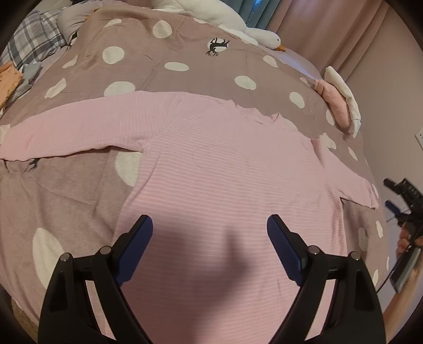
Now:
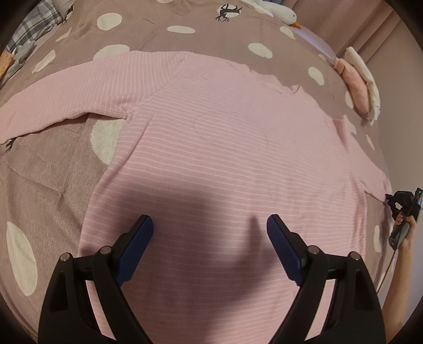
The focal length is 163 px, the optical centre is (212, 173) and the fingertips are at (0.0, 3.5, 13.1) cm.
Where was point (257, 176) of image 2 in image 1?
[240, 192]
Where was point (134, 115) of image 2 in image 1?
[149, 150]
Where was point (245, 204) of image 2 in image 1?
[231, 212]
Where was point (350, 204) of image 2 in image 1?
[326, 210]
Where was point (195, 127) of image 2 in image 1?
[193, 159]
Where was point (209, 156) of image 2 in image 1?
[204, 179]
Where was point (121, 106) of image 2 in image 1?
[137, 142]
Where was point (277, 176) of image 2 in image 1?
[256, 191]
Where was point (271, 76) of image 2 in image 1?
[253, 109]
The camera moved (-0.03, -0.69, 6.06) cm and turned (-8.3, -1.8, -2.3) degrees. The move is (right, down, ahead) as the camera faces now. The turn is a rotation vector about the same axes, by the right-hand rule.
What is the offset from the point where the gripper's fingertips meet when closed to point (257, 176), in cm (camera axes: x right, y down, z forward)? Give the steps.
Match in image 1: (240, 192)
Lens distortion: too large to triangulate
Depth: about 15.5 cm
Right of the camera = (x - centre x) * depth / focal length = (257 - 212) * 15.5 / 163 = 4.3 cm
Down from the camera = (y - centre y) * depth / focal length = (176 - 173) * 15.5 / 163 = 0.3 cm
Offset = (right, down, depth) - fingertips = (4.3, 0.3, 15.5) - (0.0, 3.5, 13.1) = (4.3, -3.2, 2.4) cm
If I closed now, would that point be between the fingertips? no
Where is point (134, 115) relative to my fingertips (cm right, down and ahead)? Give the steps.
Match in image 1: (149, 150)
Lens distortion: too large to triangulate
Depth: about 14.2 cm
Right of the camera: about -7.7 cm
Down from the camera: about -5.7 cm
Offset = (right, down, depth) - fingertips = (-7.7, -5.7, 14.2) - (0.0, 3.5, 13.1) = (-7.7, -9.2, 1.1) cm
If I closed now, would that point be between the fingertips? no
